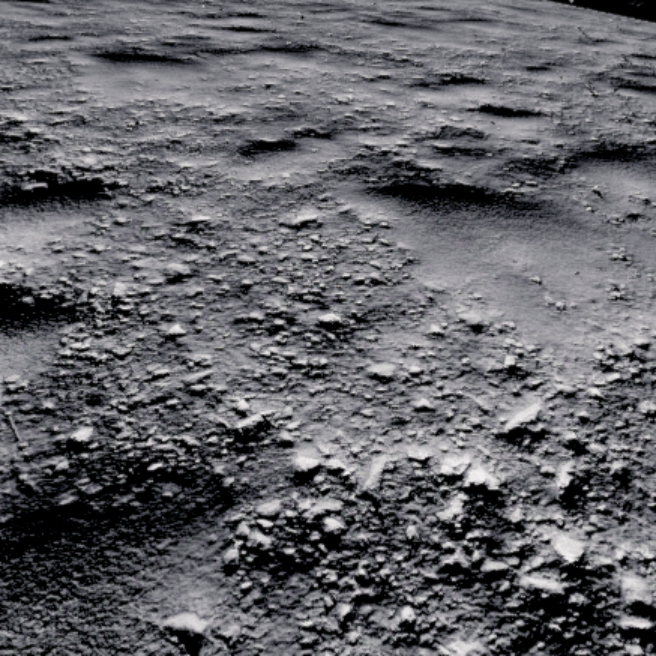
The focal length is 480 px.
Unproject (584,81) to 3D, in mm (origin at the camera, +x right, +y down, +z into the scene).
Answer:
(3043, -2918, 5066)

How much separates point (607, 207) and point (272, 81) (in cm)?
342

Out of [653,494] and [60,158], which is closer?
[653,494]

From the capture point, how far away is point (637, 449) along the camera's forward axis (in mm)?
1583

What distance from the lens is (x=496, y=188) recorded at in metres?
2.99

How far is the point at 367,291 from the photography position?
7.30 feet

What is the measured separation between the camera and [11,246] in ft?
8.24

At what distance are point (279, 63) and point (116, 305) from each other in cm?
415

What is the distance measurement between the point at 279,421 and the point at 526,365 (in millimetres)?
974

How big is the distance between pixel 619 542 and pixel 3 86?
5431 millimetres

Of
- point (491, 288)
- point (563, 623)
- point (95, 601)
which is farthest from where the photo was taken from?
point (491, 288)

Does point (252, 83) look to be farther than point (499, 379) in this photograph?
Yes

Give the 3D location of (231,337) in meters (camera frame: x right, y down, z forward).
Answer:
(-0.38, 0.02, 2.03)

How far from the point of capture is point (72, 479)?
1.60 meters

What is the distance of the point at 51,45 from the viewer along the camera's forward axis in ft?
17.8

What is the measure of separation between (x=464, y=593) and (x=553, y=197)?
2.47 metres

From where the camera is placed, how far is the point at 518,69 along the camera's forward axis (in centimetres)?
537

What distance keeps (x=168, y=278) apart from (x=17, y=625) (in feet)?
4.44

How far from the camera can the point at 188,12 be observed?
710 centimetres

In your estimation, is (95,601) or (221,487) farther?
(221,487)

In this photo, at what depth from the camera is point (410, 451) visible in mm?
1619

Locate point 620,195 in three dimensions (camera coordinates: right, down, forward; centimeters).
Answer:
(197, -89, 293)

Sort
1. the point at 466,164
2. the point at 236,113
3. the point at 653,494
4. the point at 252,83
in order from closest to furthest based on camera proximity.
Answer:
the point at 653,494 < the point at 466,164 < the point at 236,113 < the point at 252,83
